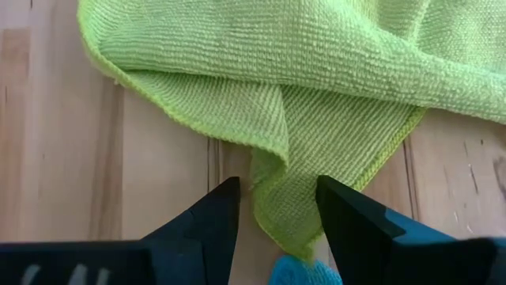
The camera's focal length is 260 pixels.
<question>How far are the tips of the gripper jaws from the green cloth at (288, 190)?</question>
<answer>Estimated at 0.3 inches.</answer>
